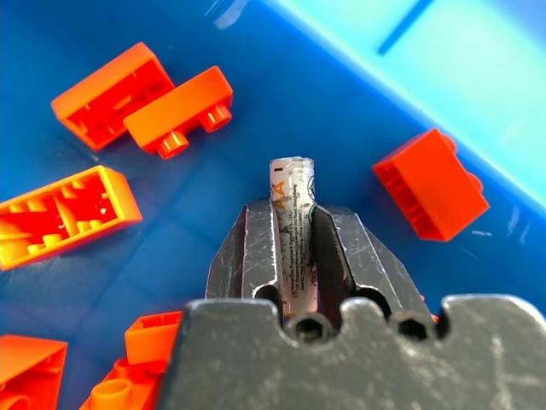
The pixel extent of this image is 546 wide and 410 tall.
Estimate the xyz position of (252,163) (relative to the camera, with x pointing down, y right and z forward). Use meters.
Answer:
(-0.015, -0.006, 0.126)

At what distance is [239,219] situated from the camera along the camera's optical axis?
0.300 feet

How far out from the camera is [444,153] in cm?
11.0

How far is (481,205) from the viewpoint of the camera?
110 mm

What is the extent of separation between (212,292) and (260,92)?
0.08 meters

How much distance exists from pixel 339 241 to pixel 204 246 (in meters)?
0.06

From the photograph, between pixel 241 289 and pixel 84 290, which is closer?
pixel 241 289

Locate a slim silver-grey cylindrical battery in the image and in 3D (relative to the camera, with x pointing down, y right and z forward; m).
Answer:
(293,224), at (0.006, 0.007, 0.100)

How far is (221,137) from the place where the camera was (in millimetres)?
125

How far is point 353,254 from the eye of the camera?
0.07 metres

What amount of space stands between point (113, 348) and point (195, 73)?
108 millimetres

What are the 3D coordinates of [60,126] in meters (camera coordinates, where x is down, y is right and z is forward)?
(-0.029, -0.078, 0.124)

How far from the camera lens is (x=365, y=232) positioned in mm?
83

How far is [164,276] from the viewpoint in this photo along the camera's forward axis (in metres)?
0.13

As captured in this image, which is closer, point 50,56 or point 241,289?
point 241,289

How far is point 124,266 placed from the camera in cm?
12.6

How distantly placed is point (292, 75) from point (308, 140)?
0.080 ft

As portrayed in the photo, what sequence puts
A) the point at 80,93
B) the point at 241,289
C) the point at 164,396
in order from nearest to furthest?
1. the point at 164,396
2. the point at 241,289
3. the point at 80,93
